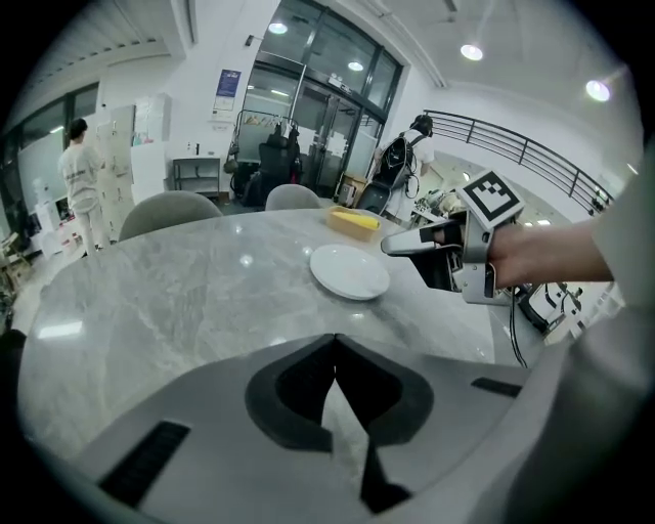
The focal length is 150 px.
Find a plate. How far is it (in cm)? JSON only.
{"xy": [350, 271], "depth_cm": 30.7}
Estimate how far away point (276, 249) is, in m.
0.309
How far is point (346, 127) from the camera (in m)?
2.965
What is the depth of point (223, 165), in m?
1.999
